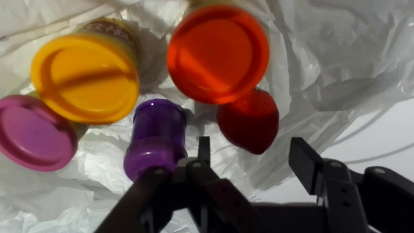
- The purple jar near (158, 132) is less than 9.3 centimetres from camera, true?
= nope
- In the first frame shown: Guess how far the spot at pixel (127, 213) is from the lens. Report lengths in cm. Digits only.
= 8.8
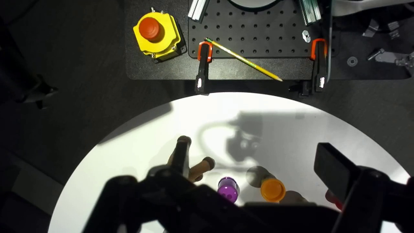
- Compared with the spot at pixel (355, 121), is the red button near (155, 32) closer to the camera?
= yep
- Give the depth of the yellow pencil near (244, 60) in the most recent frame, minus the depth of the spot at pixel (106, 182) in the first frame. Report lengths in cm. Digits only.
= 26.4
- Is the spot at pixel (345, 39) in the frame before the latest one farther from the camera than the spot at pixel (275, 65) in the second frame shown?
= nope
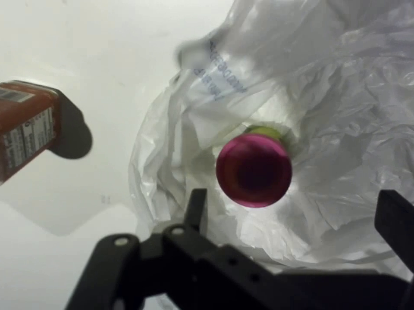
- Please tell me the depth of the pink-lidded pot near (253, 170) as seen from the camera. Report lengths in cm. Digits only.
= 20.6
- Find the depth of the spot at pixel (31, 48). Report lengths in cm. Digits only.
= 24.6
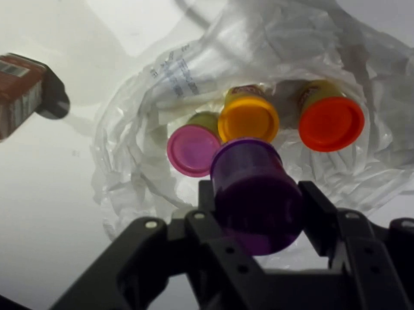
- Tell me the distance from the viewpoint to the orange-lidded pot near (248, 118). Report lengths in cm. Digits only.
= 26.4
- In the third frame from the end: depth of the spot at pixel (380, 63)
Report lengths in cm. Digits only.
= 47.8
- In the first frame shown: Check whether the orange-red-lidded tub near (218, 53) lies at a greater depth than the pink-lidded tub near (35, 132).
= nope
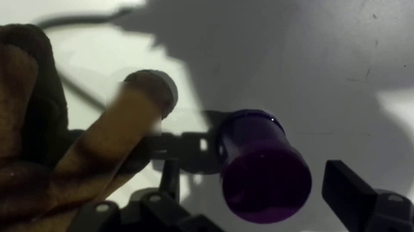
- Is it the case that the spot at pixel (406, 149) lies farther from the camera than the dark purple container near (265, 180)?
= yep
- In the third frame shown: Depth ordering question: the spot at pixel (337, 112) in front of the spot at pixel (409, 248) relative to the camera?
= nope
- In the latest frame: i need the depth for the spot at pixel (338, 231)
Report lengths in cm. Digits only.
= 24.0
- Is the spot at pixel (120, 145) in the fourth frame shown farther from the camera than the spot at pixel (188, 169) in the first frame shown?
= yep
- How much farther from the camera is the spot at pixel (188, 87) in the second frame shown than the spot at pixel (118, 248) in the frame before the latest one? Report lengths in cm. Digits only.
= 121.6
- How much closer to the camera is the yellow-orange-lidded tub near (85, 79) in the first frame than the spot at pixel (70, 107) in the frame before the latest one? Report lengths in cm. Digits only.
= 21.1
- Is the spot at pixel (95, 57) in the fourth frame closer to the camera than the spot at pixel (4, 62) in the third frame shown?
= nope
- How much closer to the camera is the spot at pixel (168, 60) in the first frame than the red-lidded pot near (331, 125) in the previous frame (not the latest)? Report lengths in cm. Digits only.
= 14.8
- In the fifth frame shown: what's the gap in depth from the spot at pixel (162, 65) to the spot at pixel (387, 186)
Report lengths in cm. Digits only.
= 3.7
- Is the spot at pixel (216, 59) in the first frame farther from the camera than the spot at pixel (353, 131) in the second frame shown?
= nope
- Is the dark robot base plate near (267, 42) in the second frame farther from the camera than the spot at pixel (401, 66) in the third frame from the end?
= yep
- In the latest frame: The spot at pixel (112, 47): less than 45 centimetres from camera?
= yep
